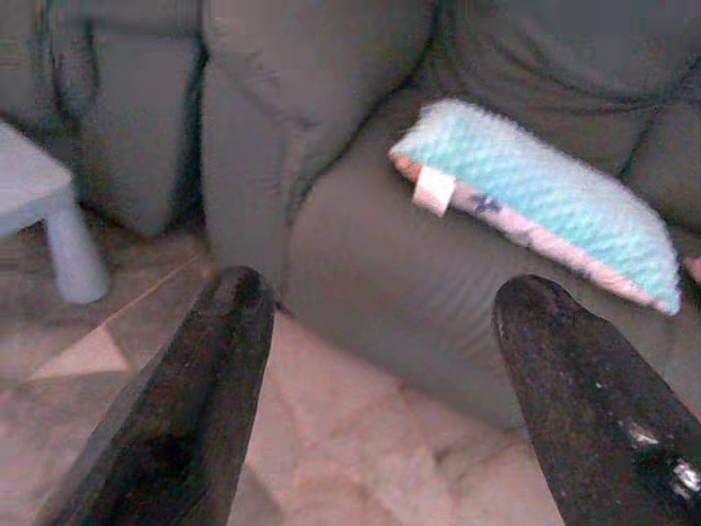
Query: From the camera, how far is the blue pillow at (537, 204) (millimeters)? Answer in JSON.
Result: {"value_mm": 553}
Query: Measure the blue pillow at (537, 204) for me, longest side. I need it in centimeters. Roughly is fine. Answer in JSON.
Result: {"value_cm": 39}
